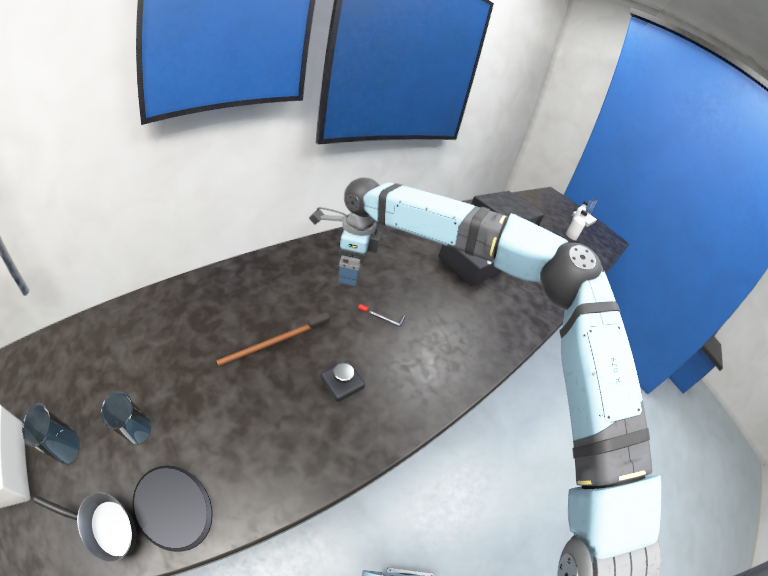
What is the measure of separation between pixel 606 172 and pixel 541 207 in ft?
2.616

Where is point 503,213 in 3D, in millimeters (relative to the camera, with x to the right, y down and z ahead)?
(514, -320, 1227)

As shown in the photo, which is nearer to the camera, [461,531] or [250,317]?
[250,317]

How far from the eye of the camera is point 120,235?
1407 millimetres

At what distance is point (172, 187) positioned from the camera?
4.872 feet

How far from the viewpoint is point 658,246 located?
163.8 centimetres

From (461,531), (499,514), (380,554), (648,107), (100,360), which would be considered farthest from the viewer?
(648,107)

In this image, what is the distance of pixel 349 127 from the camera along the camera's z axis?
6.029ft

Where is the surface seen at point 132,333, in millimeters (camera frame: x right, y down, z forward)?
(-695, 126, 643)

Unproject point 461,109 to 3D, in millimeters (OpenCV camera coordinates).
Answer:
(666, -1535, 2278)

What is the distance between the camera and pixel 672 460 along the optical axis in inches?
56.87

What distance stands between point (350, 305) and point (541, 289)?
754mm

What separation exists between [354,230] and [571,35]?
157.24 inches

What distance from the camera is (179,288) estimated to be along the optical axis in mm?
791

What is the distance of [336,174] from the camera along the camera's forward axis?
7.272ft

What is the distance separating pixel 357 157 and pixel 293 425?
82.06 inches

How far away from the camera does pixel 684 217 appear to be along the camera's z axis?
1.398 m

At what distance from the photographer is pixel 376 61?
158.2cm

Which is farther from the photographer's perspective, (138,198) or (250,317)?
(138,198)

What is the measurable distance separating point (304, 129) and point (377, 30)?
814mm

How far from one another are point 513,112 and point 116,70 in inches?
142.80

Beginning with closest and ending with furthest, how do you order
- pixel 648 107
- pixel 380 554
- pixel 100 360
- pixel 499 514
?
pixel 100 360 < pixel 380 554 < pixel 499 514 < pixel 648 107

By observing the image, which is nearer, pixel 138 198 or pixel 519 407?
pixel 138 198
